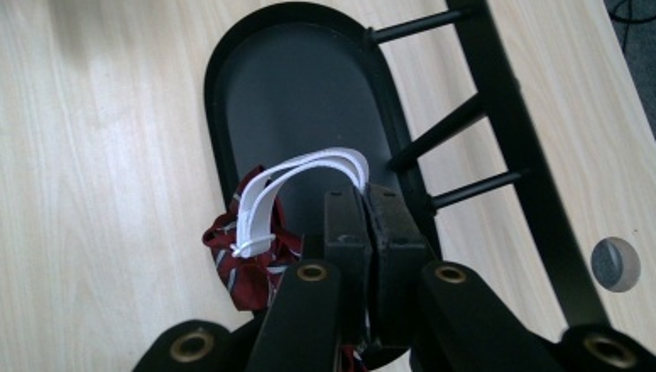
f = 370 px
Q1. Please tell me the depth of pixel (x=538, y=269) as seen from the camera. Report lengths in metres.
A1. The depth is 0.328 metres.

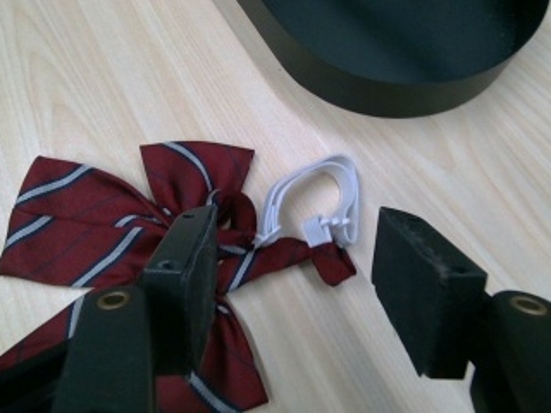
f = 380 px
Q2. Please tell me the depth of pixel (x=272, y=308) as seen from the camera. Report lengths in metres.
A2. The depth is 0.175 metres.

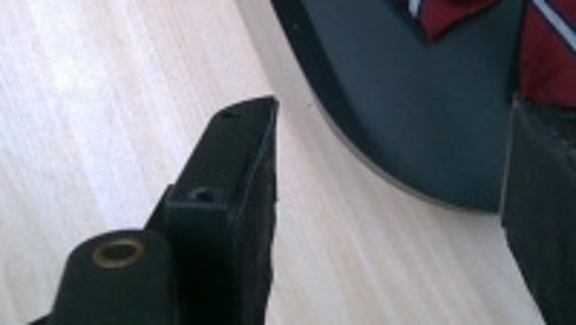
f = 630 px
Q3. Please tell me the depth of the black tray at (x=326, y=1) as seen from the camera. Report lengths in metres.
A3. The depth is 0.237 metres.

